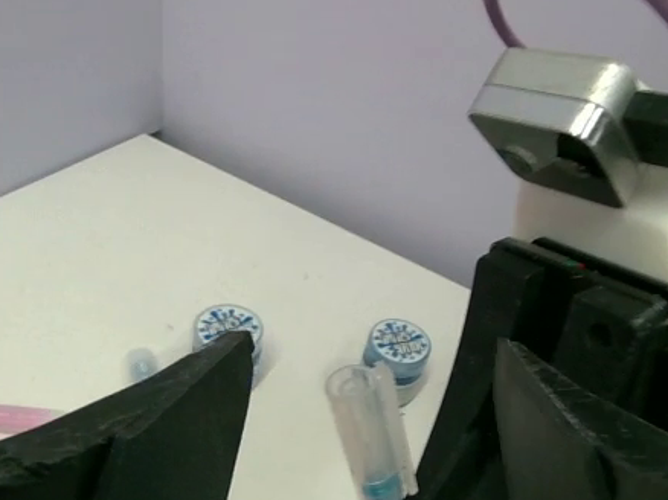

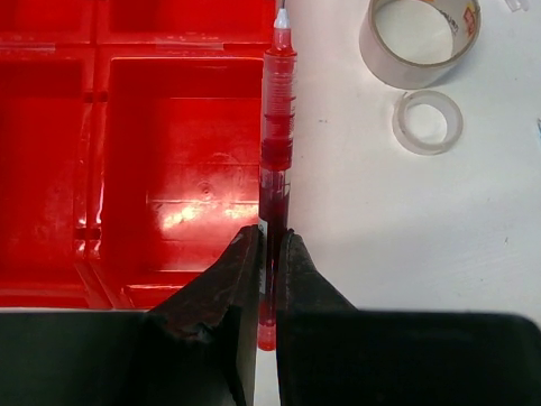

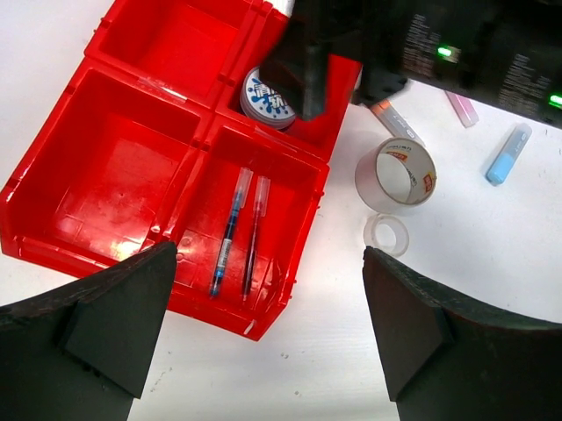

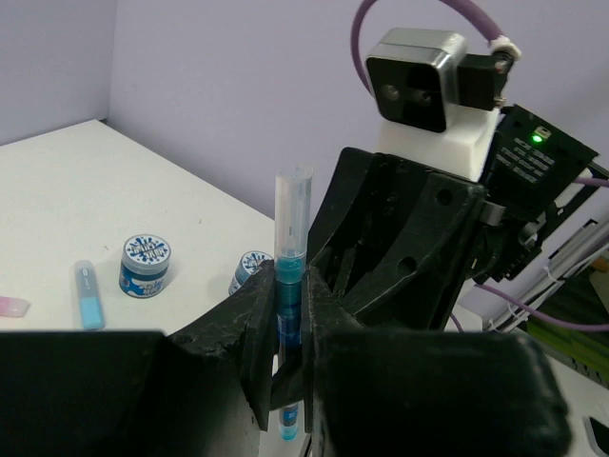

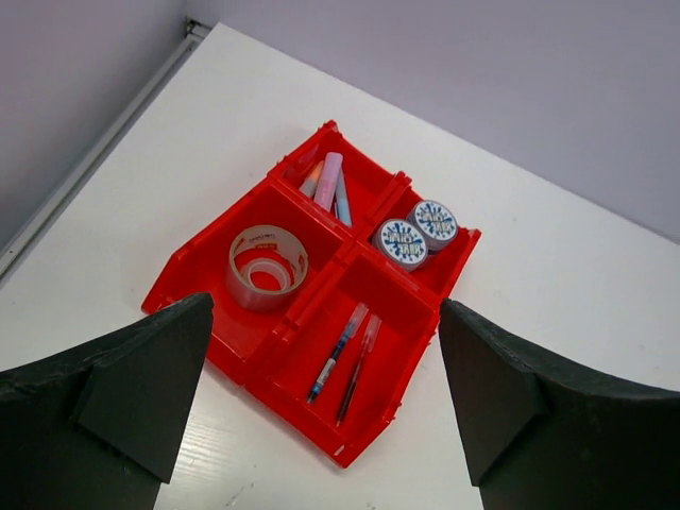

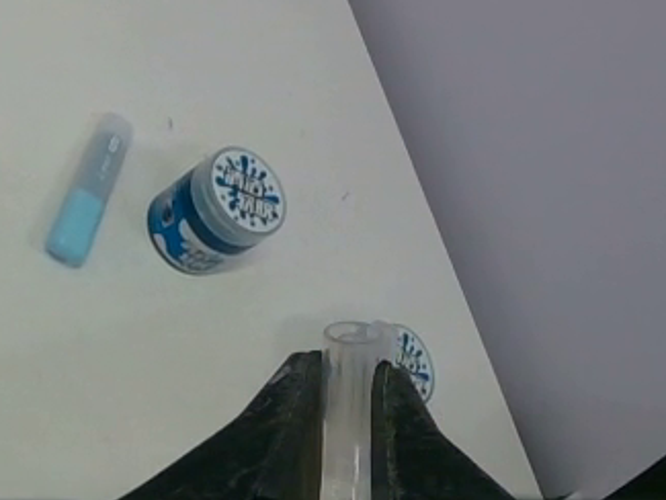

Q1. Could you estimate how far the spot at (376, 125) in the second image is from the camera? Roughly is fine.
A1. Maybe 36 centimeters.

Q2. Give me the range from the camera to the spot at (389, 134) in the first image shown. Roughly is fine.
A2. The spot at (389, 134) in the first image shown sits about 79 centimeters away.

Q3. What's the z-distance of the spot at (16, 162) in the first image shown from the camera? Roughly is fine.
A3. The spot at (16, 162) in the first image shown sits about 77 centimeters away.

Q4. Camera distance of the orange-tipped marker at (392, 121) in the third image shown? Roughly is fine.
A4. I'd say 44 centimeters.

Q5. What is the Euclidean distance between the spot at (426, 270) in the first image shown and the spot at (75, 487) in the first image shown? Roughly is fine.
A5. The distance is about 75 centimeters.

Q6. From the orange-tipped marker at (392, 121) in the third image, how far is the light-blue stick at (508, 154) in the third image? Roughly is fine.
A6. Just about 18 centimeters.

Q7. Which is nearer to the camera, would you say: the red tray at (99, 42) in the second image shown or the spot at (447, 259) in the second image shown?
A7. The red tray at (99, 42) in the second image shown, by the look of it.

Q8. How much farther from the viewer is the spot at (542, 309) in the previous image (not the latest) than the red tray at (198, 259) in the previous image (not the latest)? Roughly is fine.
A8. The gap is 21 centimeters.

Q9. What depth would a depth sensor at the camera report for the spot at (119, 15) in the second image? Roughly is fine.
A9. It's about 30 centimeters away.

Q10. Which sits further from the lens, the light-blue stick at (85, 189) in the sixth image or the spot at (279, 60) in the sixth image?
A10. The spot at (279, 60) in the sixth image is further away.

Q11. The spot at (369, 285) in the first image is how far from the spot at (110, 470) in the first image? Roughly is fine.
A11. I'd say 68 centimeters.

